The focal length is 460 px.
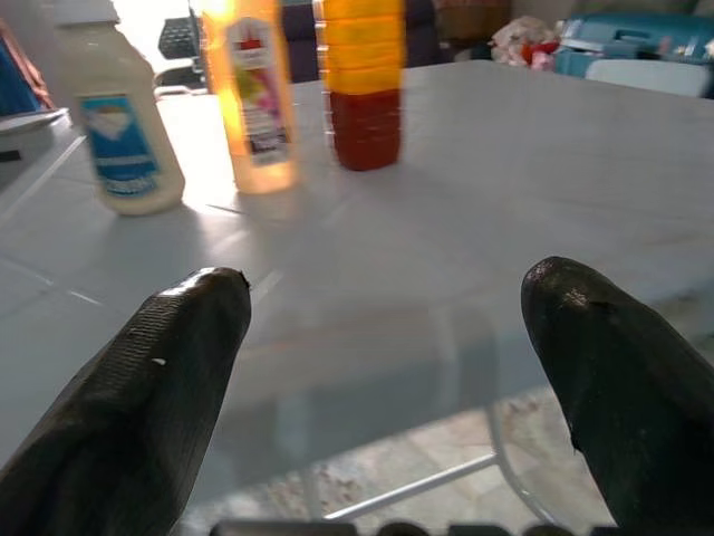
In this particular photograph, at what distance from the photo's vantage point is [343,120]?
368 mm

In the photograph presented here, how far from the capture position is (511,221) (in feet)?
0.906

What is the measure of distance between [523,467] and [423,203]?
795 mm

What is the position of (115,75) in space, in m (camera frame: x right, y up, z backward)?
(-0.150, 0.118, -0.278)

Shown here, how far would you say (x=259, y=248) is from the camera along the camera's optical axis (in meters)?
0.267

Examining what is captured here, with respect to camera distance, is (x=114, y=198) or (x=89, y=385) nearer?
(x=89, y=385)

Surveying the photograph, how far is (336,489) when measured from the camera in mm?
882

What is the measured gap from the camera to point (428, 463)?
0.920 m

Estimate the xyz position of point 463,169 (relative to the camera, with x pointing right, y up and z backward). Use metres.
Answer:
(0.085, 0.079, -0.365)

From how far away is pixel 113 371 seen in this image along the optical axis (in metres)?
0.061

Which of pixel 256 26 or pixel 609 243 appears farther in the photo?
pixel 256 26

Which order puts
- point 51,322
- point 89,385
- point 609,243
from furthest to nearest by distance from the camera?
1. point 609,243
2. point 51,322
3. point 89,385

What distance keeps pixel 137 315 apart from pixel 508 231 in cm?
23.0

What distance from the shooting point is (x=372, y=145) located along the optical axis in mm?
370

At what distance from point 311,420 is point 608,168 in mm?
306

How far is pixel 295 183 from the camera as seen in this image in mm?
356

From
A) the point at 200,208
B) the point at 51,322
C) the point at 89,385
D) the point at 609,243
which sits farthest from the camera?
the point at 200,208

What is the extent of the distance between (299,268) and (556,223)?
155 millimetres

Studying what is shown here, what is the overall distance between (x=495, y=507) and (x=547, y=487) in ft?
0.380

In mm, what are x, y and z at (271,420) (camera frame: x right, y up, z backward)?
(-32, -56, -165)

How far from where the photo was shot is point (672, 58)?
47.85 inches

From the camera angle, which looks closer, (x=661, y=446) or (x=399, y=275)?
(x=661, y=446)

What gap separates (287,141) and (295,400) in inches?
8.64
